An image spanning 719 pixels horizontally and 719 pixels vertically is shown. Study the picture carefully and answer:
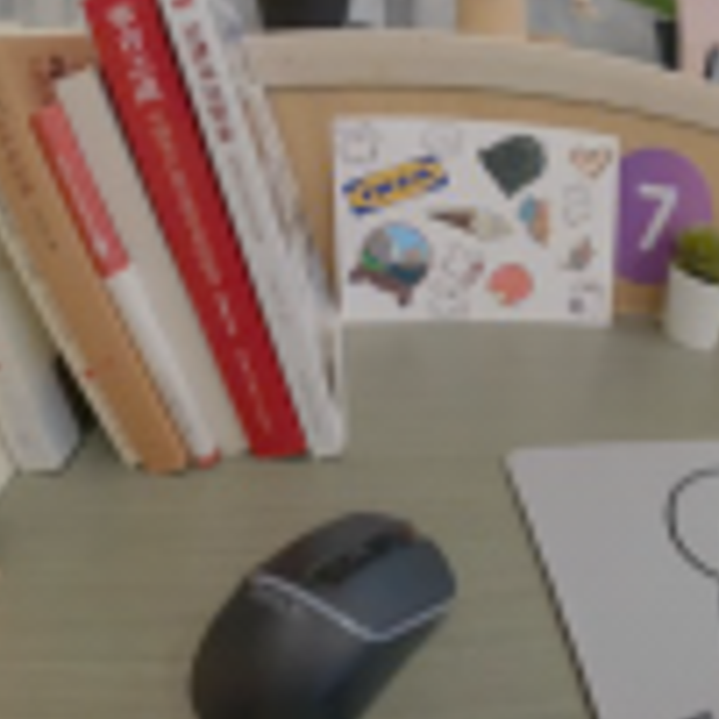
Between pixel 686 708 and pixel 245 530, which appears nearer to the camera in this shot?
pixel 686 708

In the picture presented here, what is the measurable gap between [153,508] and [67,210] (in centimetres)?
14.6

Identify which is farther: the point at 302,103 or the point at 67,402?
the point at 302,103

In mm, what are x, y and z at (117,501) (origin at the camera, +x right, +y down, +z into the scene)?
(-119, 67, 285)

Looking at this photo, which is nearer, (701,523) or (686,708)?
(686,708)

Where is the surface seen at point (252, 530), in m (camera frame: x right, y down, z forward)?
(-0.048, 0.076, 0.269)

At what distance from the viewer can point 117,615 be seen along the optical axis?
8.82 inches

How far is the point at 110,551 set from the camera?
10.09 inches

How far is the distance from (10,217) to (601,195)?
15.00 inches

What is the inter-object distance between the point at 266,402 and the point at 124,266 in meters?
0.09

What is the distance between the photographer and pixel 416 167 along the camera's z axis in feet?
1.36

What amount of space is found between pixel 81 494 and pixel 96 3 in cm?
23.6

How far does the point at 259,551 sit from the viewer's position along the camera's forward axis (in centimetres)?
25.8

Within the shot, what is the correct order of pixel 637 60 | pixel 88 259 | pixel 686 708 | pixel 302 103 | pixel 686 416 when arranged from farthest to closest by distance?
pixel 637 60
pixel 302 103
pixel 686 416
pixel 88 259
pixel 686 708

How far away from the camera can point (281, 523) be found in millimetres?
272

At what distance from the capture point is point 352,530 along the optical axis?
22.6cm

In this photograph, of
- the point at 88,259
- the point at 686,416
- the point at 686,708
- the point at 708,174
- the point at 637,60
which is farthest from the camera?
the point at 637,60

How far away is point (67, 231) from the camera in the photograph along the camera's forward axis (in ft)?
0.78

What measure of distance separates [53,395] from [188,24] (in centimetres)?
20.1

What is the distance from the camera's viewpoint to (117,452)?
0.32 meters

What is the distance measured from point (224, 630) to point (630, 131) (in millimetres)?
427

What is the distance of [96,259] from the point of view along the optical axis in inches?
9.79

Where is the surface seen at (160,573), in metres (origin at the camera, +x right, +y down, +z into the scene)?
(-0.085, 0.089, 0.246)
